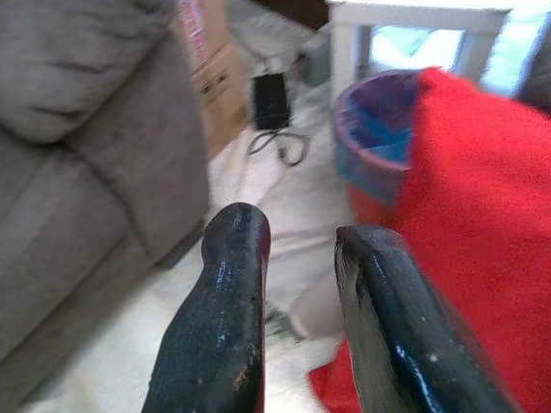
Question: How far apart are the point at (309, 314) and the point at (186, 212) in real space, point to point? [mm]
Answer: 300 millimetres.

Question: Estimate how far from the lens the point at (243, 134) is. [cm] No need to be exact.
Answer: 106 centimetres.

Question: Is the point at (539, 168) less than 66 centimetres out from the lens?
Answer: Yes.

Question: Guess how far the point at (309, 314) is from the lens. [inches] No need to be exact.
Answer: 29 inches.

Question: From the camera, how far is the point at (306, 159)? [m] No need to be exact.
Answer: 0.99 metres.

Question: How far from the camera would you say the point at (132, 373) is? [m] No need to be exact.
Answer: 0.72 metres.

